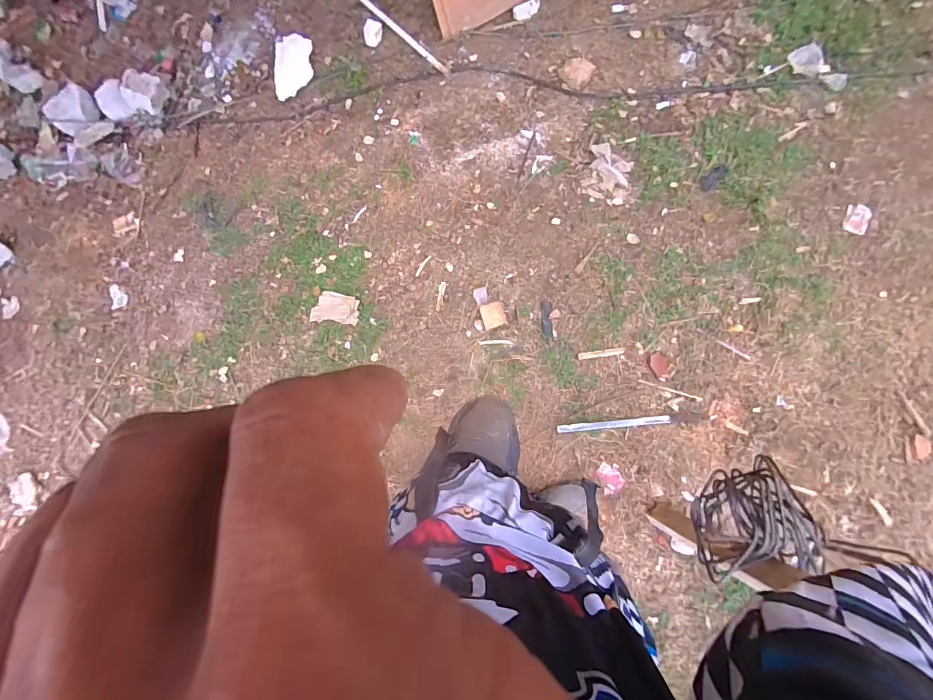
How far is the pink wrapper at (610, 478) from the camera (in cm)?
127.4
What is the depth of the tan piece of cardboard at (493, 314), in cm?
138.5
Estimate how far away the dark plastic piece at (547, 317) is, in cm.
136.6
